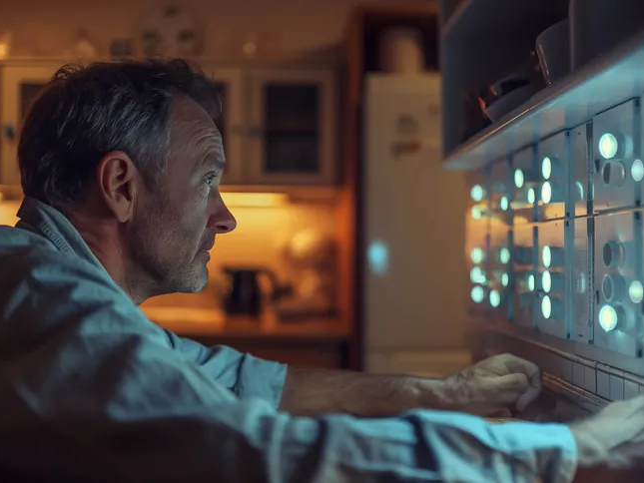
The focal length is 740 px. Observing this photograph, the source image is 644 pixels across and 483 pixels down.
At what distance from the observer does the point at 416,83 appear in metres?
2.37

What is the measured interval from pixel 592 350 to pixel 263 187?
6.90 feet

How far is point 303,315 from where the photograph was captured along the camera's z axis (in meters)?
2.71

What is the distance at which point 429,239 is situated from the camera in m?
2.38

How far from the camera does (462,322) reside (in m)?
2.35

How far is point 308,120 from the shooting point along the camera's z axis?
9.18 ft

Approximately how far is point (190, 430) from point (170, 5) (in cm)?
276

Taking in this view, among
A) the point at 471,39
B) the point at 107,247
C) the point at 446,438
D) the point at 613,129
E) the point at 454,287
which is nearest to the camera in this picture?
the point at 446,438

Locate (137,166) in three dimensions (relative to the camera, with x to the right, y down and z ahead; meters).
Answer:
(-0.22, -0.09, 0.90)

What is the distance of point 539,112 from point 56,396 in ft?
1.68

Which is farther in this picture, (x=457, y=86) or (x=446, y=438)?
(x=457, y=86)

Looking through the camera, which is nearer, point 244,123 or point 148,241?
point 148,241

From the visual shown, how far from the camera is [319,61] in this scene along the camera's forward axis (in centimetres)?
275

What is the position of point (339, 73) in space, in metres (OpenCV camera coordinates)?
(0.07, -0.63, 2.78)

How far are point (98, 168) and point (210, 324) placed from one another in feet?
5.74

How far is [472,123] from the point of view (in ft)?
3.48

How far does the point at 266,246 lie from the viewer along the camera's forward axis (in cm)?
304

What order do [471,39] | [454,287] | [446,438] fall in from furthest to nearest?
[454,287] → [471,39] → [446,438]

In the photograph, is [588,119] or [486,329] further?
[486,329]

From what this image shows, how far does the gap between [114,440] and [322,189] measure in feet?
7.43

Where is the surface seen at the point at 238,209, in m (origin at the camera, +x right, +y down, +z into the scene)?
(-0.34, -0.13, 3.00)

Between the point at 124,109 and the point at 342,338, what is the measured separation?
1689 mm

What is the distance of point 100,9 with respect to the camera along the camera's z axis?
3039 mm
